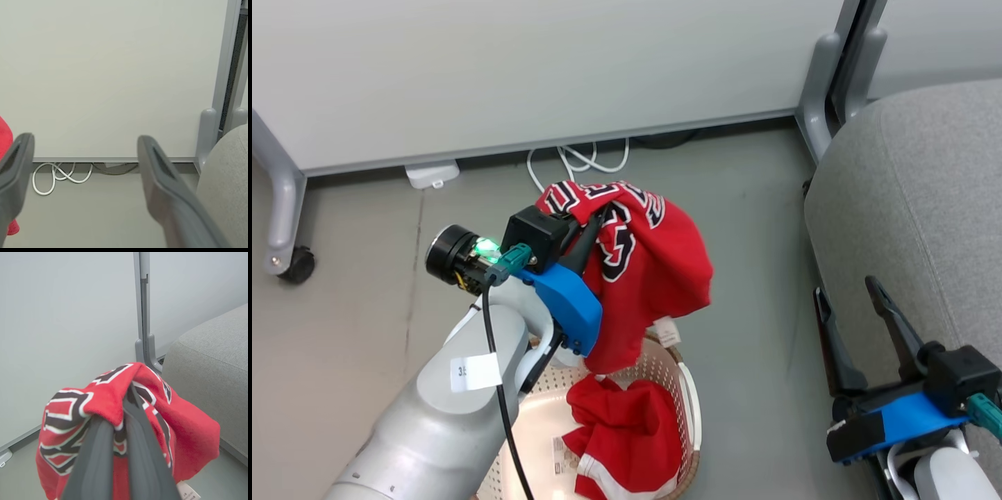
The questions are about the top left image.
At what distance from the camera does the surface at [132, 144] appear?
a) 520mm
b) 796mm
b
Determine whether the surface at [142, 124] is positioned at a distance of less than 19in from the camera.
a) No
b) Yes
a
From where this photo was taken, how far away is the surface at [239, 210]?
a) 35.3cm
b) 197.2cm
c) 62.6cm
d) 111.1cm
a
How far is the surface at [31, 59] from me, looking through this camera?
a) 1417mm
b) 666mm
b
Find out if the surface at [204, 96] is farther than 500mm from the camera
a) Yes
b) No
a
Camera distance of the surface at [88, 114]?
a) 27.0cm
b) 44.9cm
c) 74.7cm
c
